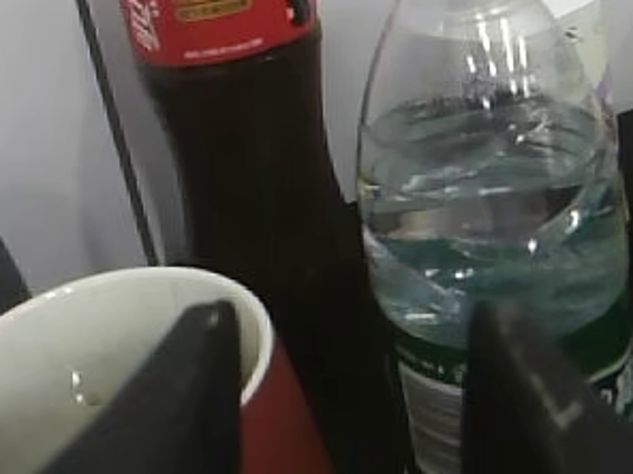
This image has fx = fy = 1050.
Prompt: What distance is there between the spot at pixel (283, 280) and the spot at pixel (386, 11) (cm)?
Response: 13.8

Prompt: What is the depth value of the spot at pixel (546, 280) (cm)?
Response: 21.8

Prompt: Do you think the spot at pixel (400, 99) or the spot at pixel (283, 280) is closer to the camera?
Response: spot at pixel (400, 99)

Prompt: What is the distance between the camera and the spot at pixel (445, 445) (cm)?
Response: 24.0

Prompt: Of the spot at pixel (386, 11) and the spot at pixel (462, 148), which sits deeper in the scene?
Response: spot at pixel (386, 11)

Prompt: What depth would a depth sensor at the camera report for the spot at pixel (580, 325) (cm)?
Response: 22.4

